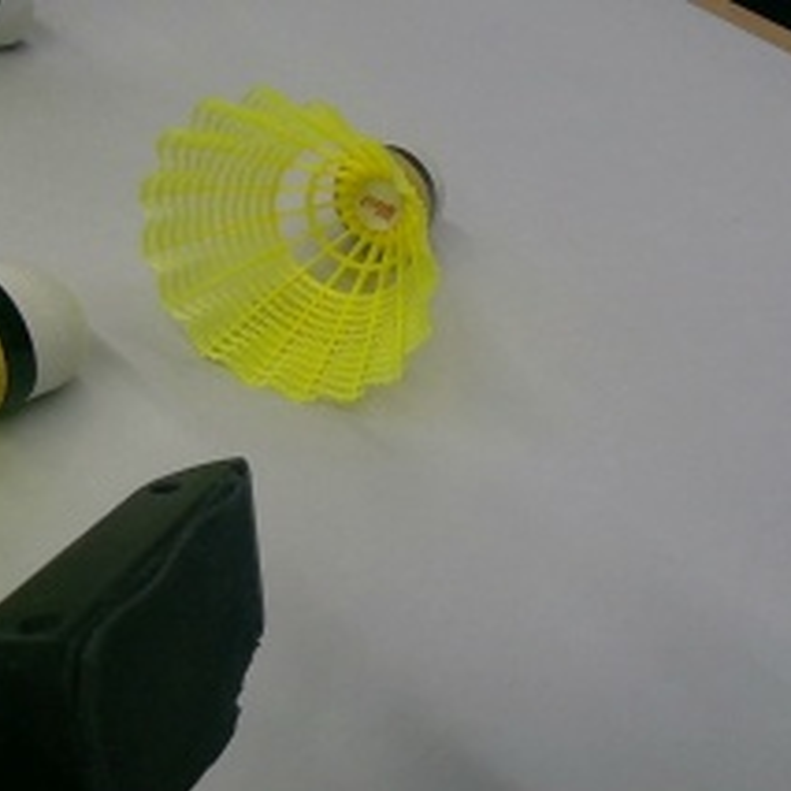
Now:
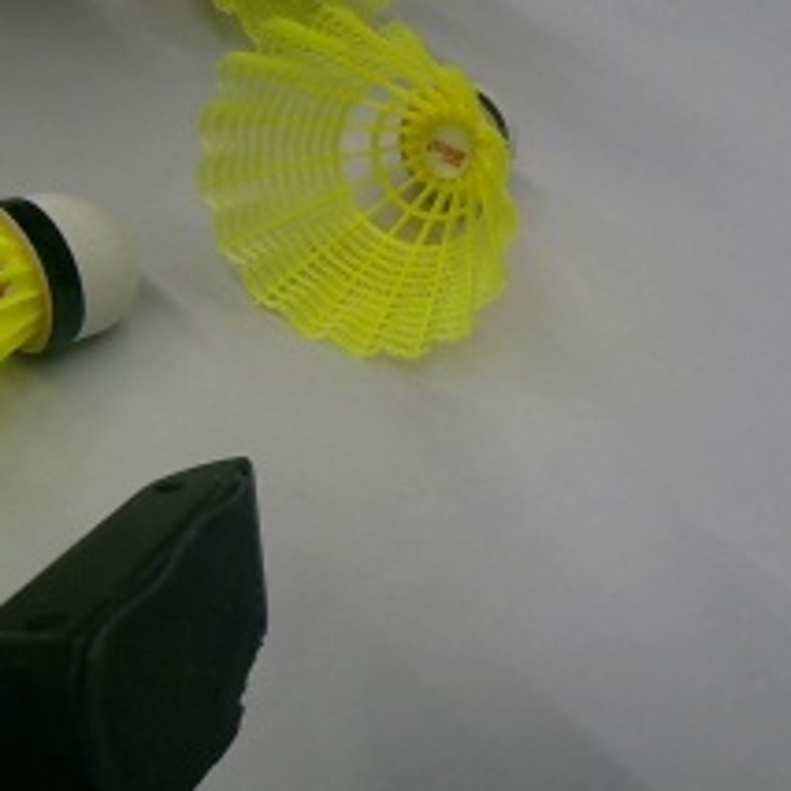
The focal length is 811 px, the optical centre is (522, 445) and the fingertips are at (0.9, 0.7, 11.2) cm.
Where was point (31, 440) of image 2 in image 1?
out of view
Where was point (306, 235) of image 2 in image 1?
[247, 290]
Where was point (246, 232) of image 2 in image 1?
[189, 290]
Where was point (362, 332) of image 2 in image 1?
[302, 378]
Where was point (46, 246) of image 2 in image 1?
out of view
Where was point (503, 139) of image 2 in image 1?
[428, 193]
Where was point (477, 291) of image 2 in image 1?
[406, 336]
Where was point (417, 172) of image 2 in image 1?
[352, 226]
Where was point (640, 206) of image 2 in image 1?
[564, 248]
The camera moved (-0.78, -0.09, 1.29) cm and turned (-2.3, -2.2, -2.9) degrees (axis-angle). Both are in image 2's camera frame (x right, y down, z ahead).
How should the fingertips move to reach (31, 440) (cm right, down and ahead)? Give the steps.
Same point in image 1: out of view, so can't triangulate
Depth ≈ 13.8 cm
Right of the camera = (x − centre x) × depth ÷ focal length = (31 − 522) × 13.8 ÷ 811 = -8.4 cm
Down from the camera = (y − centre y) × depth ÷ focal length = (440 − 445) × 13.8 ÷ 811 = -0.1 cm
Offset = (right, down, depth) − fingertips = (-8.4, -0.1, 13.8) − (0.9, 0.7, 11.2) = (-9.3, -0.8, 2.6) cm
Would the fingertips close on that exact spot? no
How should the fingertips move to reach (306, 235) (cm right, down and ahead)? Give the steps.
Same point in image 1: (247, 290)
Lens distortion: small
With the camera's turn undone = (247, 290) rotated by (2.3, 2.2, 2.9) degrees = (288, 245)
Disparity in x = 288 − 306 = -18 px
Pixels from centre = 288 − 522 = -234 px
Depth = (focal length × move right − pixels from centre × move ahead) ÷ disparity = (811 × (-0.78) − (-234) × 1.29) ÷ (-18) = (-632.58 − (-301.86)) ÷ (-18) = -330.72 ÷ (-18) = 18.4 cm
Right of the camera = (x − centre x) × depth ÷ focal length = (306 − 522) × 18.4 ÷ 811 = -4.9 cm
Down from the camera = (y − centre y) × depth ÷ focal length = (235 − 445) × 18.4 ÷ 811 = -4.8 cm
Offset = (right, down, depth) − fingertips = (-4.9, -4.8, 18.4) − (0.9, 0.7, 11.2) = (-5.8, -5.5, 7.2) cm
Would the fingertips close on that exact spot? no
